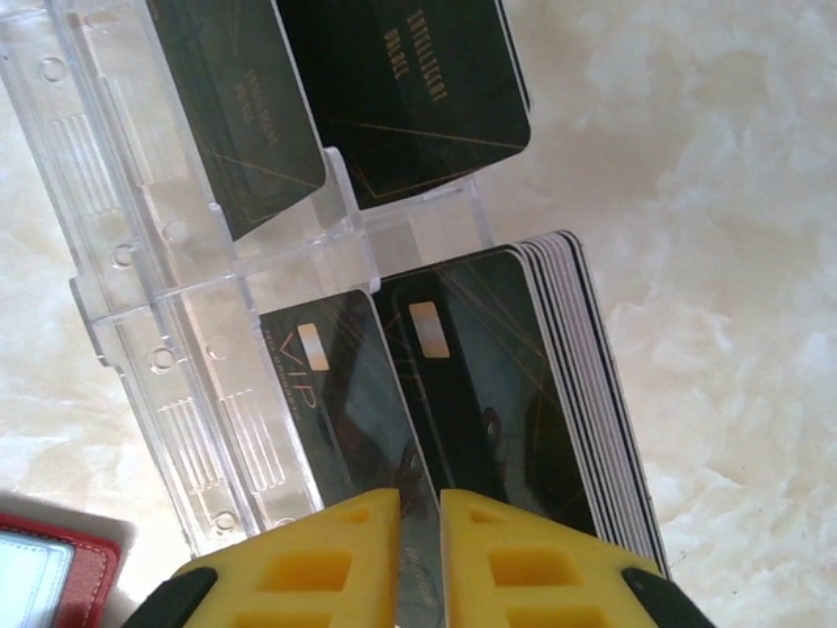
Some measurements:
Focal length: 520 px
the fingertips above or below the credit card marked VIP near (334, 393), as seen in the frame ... below
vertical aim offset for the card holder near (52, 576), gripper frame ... 8 centimetres down
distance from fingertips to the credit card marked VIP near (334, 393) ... 4 centimetres
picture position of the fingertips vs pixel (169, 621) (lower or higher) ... higher
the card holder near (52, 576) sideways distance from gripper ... 12 centimetres to the left
